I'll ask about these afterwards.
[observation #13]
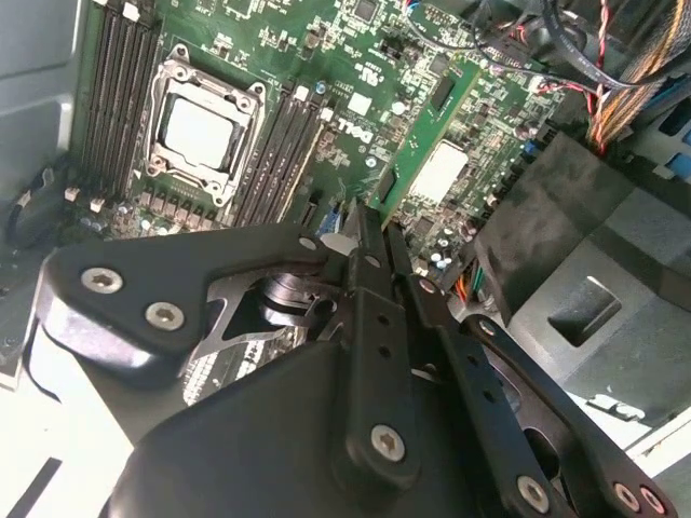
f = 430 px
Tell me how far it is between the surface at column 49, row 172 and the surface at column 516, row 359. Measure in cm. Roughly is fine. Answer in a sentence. That's roughly 35 centimeters.
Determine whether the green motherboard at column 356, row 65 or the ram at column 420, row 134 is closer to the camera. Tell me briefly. The ram.
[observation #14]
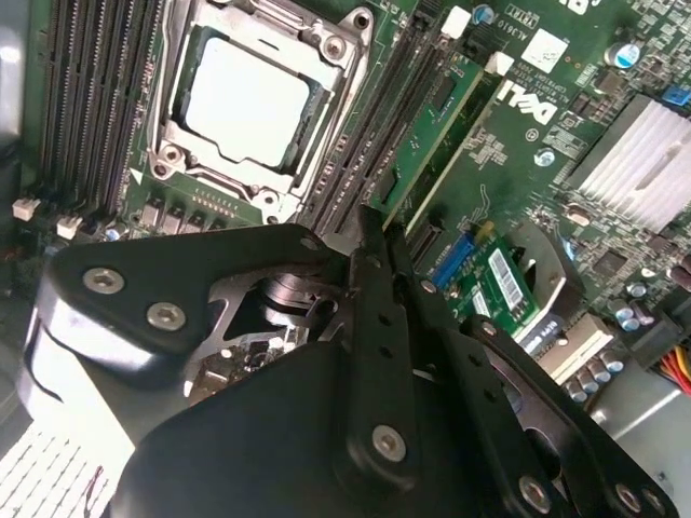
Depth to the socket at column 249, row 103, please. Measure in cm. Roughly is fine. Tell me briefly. Estimated at 17 centimeters.
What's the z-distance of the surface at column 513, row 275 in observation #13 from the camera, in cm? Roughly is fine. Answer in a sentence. That's 25 centimeters.
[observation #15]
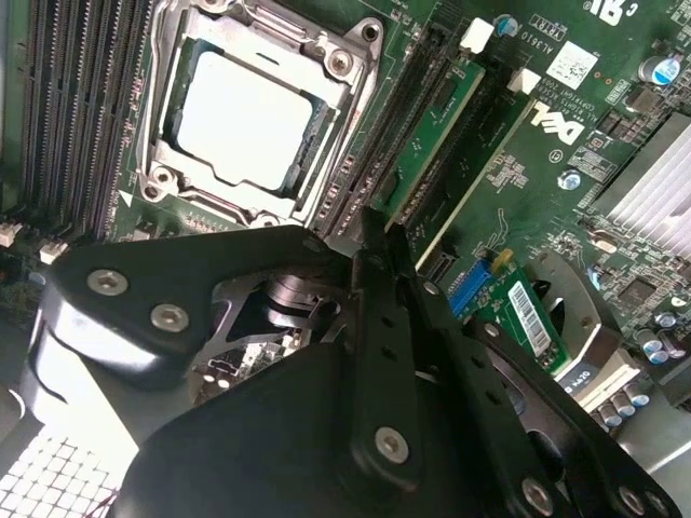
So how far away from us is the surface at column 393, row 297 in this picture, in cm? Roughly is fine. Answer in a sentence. It's about 11 centimeters away.
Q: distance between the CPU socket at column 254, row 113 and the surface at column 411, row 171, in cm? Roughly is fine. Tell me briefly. About 6 centimeters apart.
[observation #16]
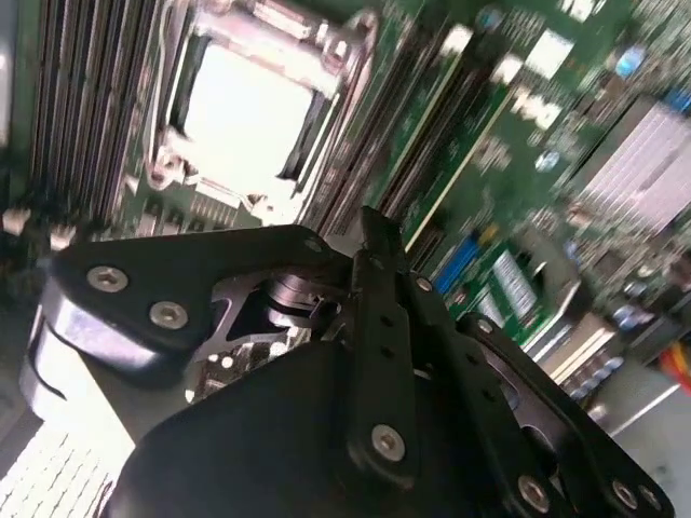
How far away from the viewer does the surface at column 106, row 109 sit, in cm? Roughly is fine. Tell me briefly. Maybe 18 centimeters.
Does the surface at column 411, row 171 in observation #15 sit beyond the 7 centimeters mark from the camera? Yes
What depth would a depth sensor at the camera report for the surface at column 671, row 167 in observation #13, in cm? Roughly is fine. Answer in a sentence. I'd say 21 centimeters.
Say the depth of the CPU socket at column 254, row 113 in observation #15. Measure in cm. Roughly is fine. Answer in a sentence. It's 16 centimeters away.
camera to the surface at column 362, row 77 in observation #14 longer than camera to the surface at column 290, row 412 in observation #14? Yes
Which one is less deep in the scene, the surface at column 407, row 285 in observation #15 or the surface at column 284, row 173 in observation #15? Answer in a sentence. The nearer one is the surface at column 407, row 285 in observation #15.
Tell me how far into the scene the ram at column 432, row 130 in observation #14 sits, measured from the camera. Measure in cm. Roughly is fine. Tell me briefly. 16 centimeters or so.
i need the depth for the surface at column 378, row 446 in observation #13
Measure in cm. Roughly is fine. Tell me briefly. About 6 centimeters from the camera.
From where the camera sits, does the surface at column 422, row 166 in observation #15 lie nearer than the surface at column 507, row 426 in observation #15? No
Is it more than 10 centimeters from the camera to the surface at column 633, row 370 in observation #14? Yes
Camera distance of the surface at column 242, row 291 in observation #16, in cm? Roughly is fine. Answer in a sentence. Its depth is about 10 centimeters.
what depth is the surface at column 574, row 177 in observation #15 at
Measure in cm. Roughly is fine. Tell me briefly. Close to 16 centimeters.
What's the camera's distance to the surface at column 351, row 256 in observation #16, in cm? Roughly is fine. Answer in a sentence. I'd estimate 14 centimeters.
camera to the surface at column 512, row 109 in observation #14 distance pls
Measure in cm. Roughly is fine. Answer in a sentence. It's about 17 centimeters away.
